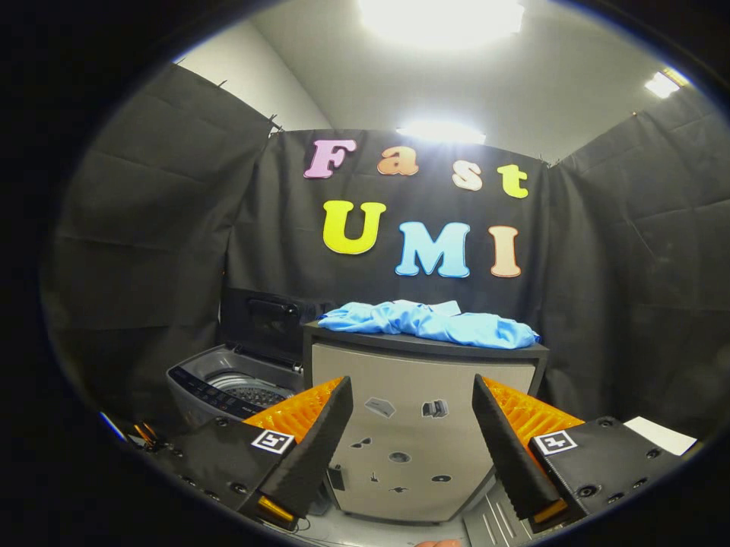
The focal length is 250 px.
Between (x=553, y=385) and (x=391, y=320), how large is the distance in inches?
39.52

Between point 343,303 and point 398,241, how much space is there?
17.23 inches

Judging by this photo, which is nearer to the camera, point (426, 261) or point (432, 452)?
point (432, 452)

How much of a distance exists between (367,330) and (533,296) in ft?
3.449

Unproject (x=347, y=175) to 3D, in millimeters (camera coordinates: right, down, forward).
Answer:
(-124, -625, 1294)

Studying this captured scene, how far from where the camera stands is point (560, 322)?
861 mm

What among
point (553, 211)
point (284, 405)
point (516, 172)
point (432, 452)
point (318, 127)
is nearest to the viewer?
point (284, 405)

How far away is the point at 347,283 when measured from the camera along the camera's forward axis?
3.961 ft

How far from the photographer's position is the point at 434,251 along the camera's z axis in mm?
1166

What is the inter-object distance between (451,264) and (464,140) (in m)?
0.950

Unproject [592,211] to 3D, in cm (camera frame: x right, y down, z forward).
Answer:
(100.1, -35.3, 74.2)

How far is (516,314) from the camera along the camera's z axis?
1.051m

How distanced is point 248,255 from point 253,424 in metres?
1.219

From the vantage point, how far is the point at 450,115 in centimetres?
203.7

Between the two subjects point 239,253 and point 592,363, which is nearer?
point 592,363

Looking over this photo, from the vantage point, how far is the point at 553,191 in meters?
1.040

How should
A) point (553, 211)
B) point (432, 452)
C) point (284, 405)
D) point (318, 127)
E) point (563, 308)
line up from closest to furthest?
point (284, 405)
point (432, 452)
point (563, 308)
point (553, 211)
point (318, 127)

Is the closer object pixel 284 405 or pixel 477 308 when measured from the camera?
pixel 284 405

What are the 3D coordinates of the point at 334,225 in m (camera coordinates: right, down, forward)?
(-0.160, -0.281, 1.254)

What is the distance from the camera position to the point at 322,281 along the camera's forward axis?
120.7 cm

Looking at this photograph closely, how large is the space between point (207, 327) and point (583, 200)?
75.83 inches

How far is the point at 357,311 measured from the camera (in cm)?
42.5

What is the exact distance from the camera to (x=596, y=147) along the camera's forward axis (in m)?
0.660
